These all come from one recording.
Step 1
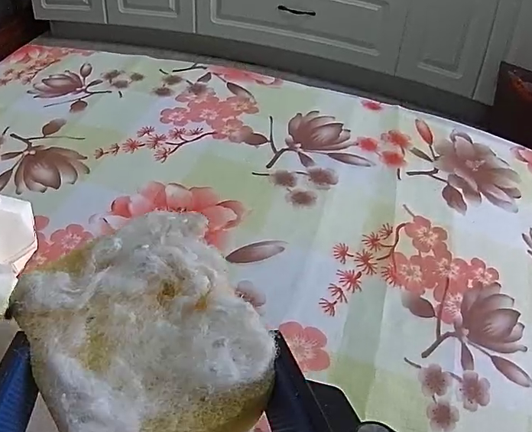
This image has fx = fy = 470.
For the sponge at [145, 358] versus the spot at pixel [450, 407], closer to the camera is the sponge at [145, 358].
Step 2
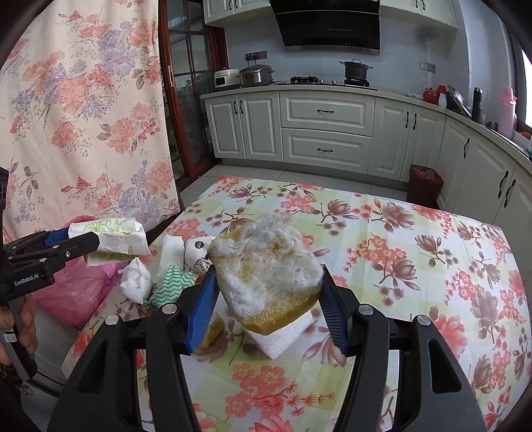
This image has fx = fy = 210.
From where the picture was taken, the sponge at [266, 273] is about 0.10 m away.
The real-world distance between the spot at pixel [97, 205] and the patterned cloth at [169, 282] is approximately 0.45 m.
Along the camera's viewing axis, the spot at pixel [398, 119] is 1.14 m out.
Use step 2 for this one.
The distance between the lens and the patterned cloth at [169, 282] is 0.25 m.
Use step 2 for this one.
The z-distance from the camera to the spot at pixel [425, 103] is 0.95 m.
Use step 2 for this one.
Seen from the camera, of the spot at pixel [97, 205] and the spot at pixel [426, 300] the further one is the spot at pixel [97, 205].
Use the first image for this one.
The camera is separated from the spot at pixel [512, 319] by 0.24 m.
